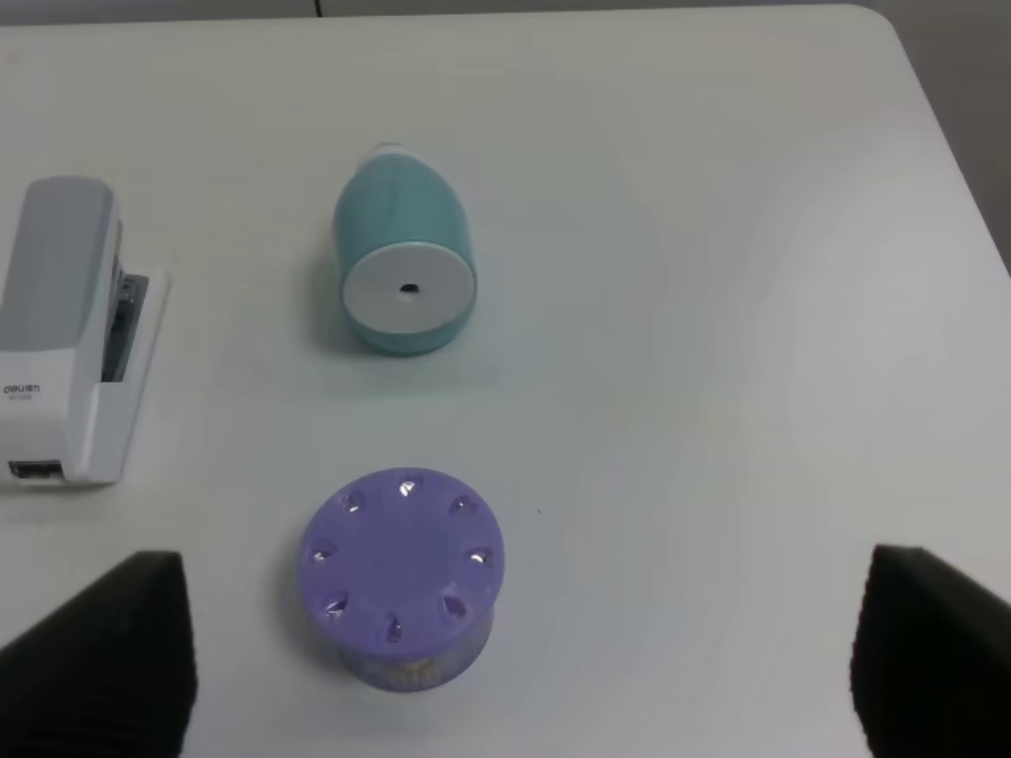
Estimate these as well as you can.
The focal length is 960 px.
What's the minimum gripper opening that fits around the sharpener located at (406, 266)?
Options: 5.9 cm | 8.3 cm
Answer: 5.9 cm
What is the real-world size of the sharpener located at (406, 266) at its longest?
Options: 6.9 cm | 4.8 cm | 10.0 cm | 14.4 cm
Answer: 10.0 cm
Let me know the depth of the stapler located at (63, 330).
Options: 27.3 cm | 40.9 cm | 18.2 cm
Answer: 40.9 cm
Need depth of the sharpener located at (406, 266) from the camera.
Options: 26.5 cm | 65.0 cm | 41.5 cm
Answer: 41.5 cm
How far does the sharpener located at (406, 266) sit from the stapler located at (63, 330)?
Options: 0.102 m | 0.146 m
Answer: 0.146 m
